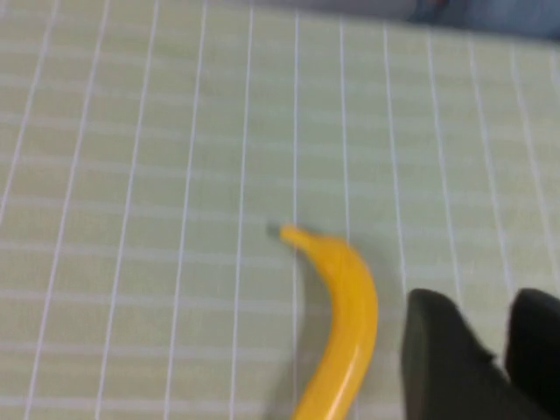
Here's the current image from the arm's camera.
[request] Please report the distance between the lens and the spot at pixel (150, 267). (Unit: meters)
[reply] 0.434 m
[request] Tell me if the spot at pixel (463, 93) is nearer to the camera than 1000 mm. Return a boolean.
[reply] True
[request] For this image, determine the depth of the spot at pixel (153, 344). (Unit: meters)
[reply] 0.412 m
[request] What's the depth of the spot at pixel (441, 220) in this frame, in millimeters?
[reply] 488 mm
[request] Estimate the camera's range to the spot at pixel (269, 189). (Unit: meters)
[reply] 0.477 m
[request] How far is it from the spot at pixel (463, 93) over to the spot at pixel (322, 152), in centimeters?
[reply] 17.2 cm
